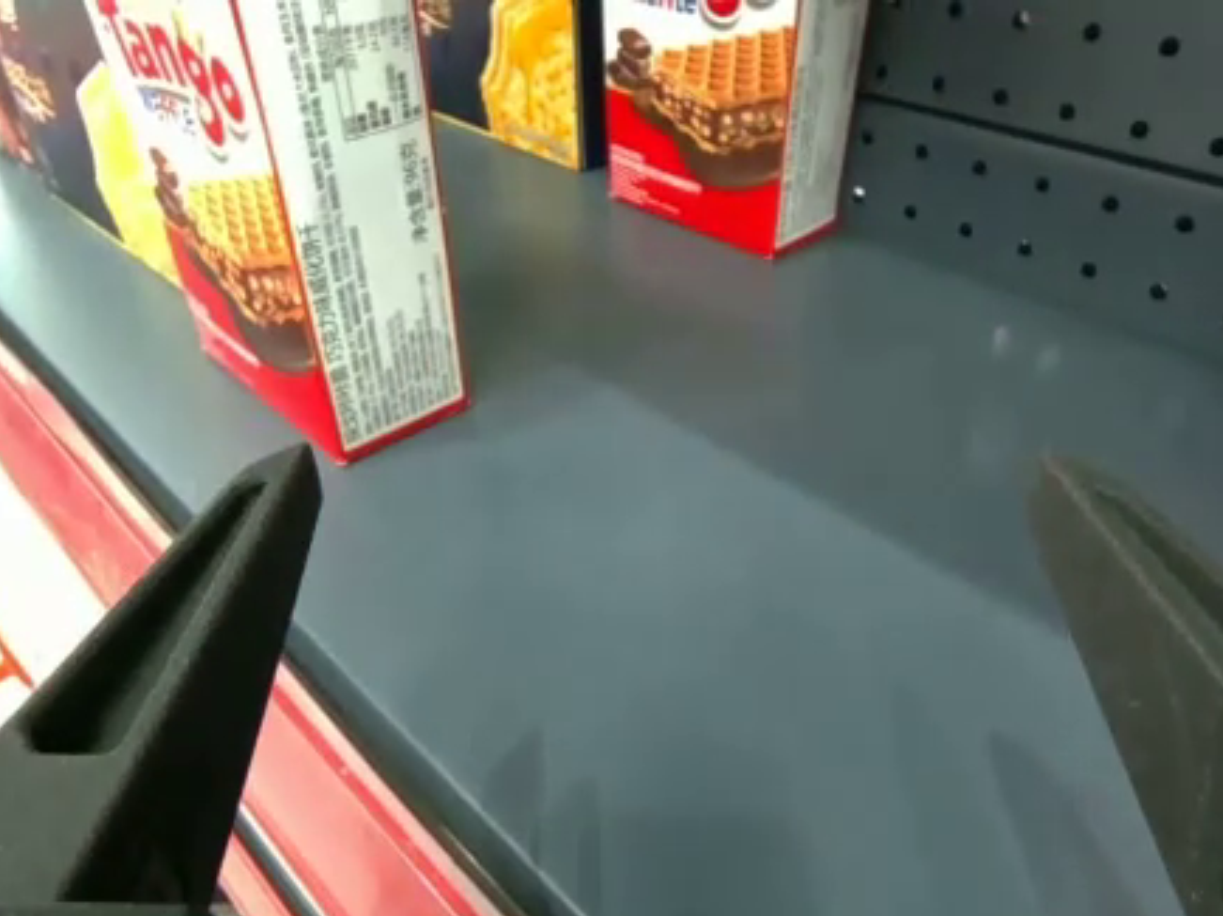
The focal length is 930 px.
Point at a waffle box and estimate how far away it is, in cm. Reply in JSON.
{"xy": [725, 69], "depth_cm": 37.8}
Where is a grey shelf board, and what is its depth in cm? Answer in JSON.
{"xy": [683, 646], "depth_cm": 24.5}
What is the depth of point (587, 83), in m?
0.457
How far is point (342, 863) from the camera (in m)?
0.229
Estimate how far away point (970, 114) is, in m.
0.372
